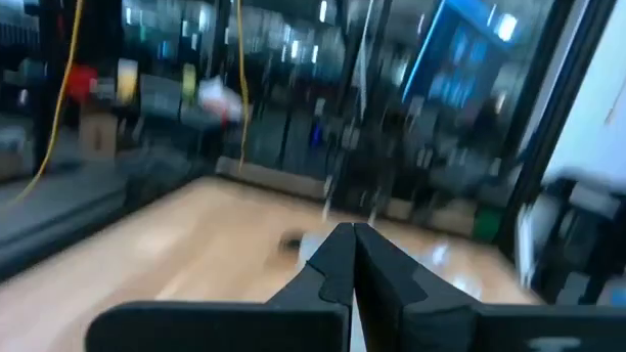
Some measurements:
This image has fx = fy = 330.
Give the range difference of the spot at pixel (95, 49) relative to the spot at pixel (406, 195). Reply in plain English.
The offset in depth of the spot at pixel (95, 49) relative to the spot at pixel (406, 195) is 6.3 feet.

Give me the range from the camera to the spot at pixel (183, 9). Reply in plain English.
The distance between the lens and the spot at pixel (183, 9) is 10.0 feet.

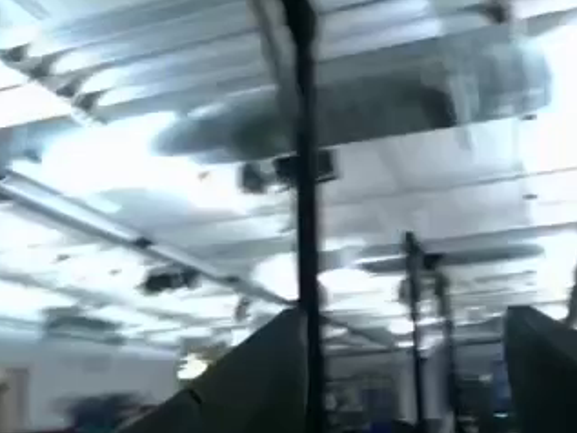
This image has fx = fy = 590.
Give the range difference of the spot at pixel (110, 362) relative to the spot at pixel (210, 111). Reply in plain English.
The offset in depth of the spot at pixel (110, 362) relative to the spot at pixel (210, 111) is 7.1 feet.

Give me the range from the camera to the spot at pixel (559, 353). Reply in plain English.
The distance between the lens and the spot at pixel (559, 353) is 0.3 feet.

